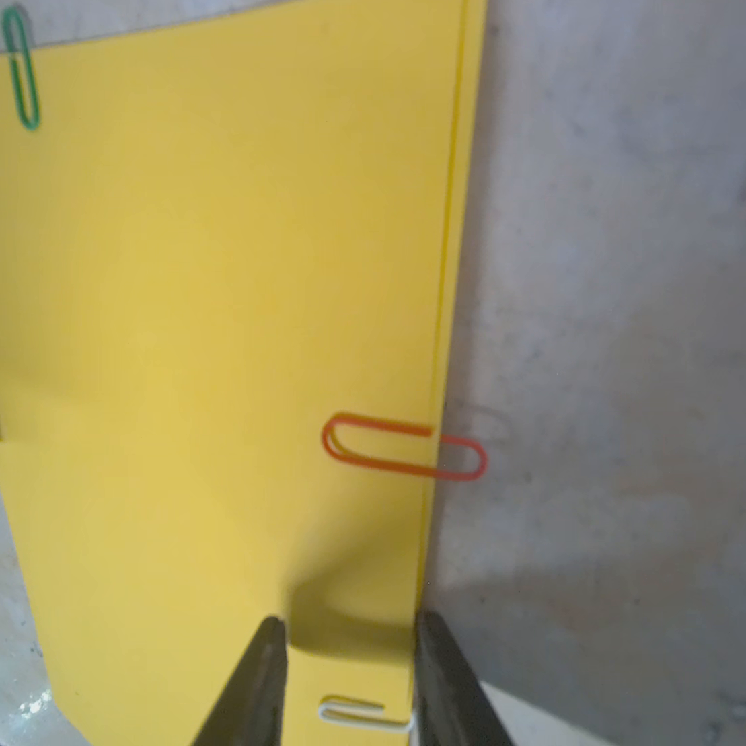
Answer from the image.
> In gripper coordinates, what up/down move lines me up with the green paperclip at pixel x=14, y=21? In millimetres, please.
Shift 105 millimetres up.
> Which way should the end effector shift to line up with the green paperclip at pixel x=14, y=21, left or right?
It's left for the green paperclip at pixel x=14, y=21.
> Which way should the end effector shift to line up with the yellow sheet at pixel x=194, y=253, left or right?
It's left for the yellow sheet.
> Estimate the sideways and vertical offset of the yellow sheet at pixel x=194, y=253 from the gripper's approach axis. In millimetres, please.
Move 32 millimetres left and 67 millimetres up.
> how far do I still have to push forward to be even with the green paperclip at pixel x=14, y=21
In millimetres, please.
About 48 millimetres along the axis.
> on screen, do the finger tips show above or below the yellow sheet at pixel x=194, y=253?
In the 2D image, the finger tips are below the yellow sheet at pixel x=194, y=253.
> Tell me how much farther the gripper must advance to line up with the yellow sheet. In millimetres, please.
Approx. 25 millimetres.
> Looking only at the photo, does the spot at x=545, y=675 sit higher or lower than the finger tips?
The spot at x=545, y=675 is lower in the photo.
